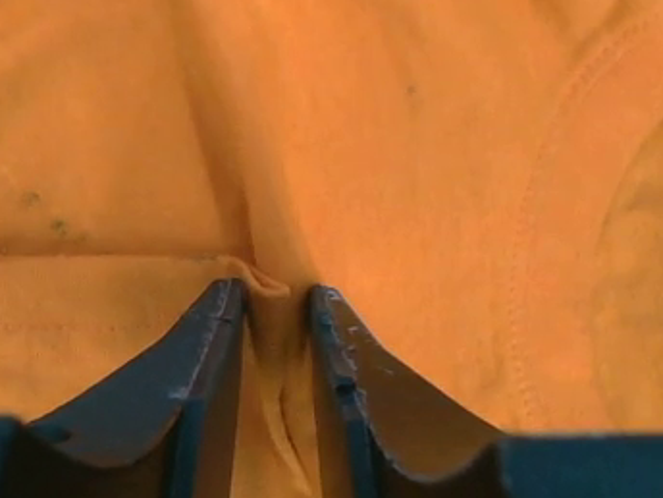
the orange cloth @ 467,35 lateral offset: 0.041 m to the right
depth of the orange cloth @ 467,35: 0.160 m
